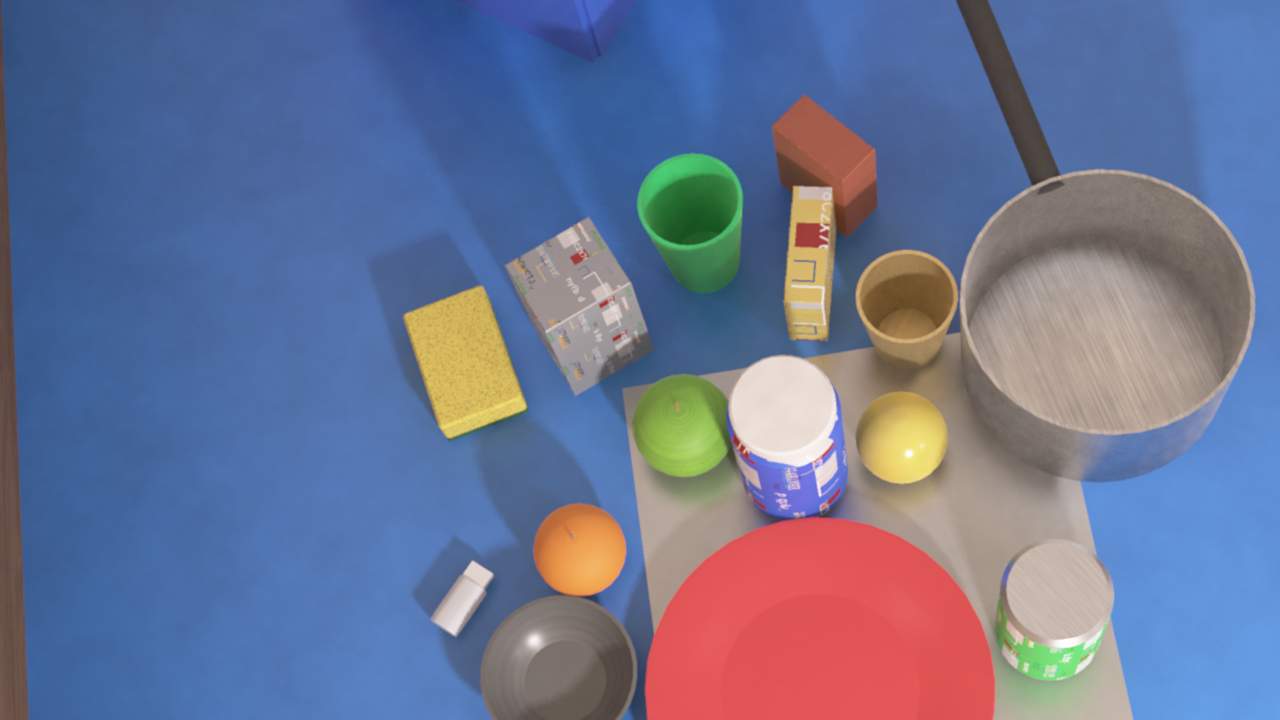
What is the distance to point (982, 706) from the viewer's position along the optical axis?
135.8 cm

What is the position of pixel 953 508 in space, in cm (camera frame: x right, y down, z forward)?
(23.0, 10.9, 143.4)

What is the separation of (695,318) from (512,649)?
0.963ft

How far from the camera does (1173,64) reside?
5.057 ft

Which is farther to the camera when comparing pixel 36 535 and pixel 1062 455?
pixel 36 535

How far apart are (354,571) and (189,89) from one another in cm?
45.9

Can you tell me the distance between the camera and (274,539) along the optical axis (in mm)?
1496

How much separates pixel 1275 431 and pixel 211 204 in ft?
2.812

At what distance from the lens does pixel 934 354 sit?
1.466 metres

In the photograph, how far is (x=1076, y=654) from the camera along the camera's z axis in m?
1.308

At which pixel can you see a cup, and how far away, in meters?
(694,216), 1.518 meters

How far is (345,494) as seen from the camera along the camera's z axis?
150.2 cm

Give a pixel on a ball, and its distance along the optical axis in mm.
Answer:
(901, 437), 1391 mm

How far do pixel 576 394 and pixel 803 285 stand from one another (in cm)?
20.1

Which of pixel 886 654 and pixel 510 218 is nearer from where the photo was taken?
pixel 886 654

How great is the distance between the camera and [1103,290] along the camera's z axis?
1476 millimetres

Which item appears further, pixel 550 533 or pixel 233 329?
pixel 233 329

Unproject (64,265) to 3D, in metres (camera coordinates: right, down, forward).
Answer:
(-0.474, -0.078, 1.609)

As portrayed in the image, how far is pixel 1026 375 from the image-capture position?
4.788 feet
